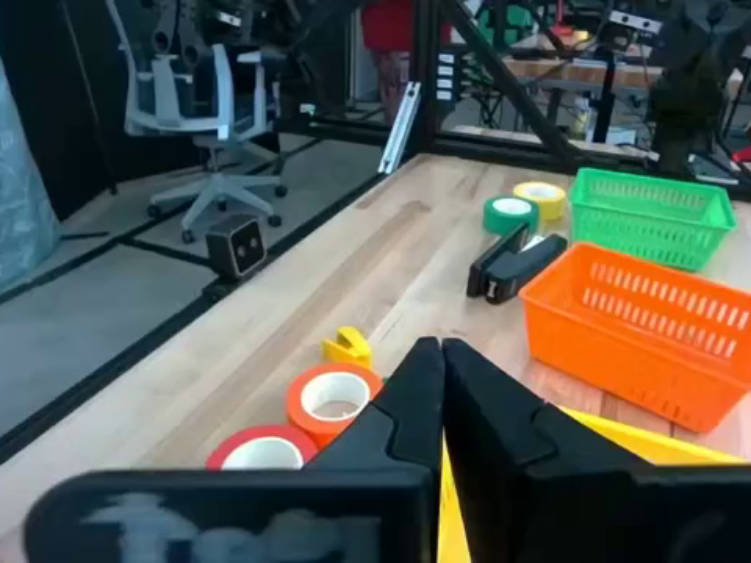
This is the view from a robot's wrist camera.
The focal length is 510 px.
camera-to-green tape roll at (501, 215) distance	55 cm
